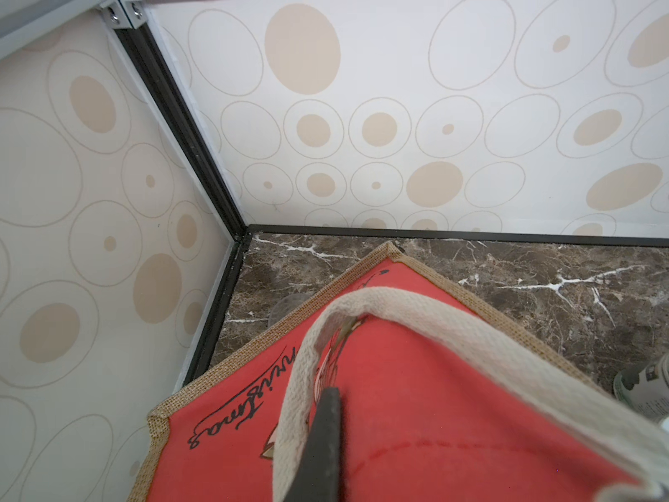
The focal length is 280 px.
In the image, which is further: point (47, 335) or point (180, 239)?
point (180, 239)

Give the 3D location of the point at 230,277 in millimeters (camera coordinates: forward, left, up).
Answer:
(602, 221, -52)

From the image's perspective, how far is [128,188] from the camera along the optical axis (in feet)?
1.312

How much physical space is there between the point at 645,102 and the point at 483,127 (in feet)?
0.692

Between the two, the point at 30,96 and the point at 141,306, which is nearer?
the point at 30,96

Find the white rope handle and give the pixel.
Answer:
[419, 313]

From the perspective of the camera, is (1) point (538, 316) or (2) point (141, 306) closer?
(2) point (141, 306)

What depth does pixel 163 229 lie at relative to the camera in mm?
465

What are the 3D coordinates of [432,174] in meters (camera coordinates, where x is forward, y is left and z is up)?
(0.524, -0.186, 0.134)

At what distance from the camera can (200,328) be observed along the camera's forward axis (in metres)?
0.573

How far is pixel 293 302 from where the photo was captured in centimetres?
53.3

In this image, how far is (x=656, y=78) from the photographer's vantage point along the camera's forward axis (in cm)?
36.6

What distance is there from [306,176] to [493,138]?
336mm

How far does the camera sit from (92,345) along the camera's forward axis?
0.353m

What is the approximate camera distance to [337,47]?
1.246 ft

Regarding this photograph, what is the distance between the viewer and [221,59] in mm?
408

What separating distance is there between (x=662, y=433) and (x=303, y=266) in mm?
532

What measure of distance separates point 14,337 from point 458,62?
22.89 inches
